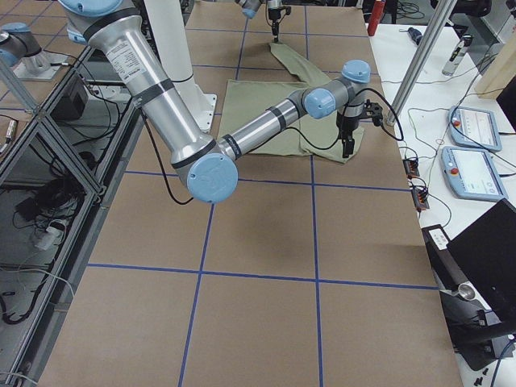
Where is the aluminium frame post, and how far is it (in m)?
(442, 14), 1.014 m
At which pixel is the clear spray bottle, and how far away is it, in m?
(455, 57), 1.771 m
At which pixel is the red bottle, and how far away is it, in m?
(376, 17), 2.009 m
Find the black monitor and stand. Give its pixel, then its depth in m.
(474, 271), 0.937 m
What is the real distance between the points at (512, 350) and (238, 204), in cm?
104.2
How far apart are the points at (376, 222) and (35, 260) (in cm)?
195.2
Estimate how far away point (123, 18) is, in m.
0.54
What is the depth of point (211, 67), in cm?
171.9
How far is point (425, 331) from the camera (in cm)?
91.8
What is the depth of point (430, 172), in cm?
140.5
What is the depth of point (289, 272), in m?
1.03
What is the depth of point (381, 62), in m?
1.94
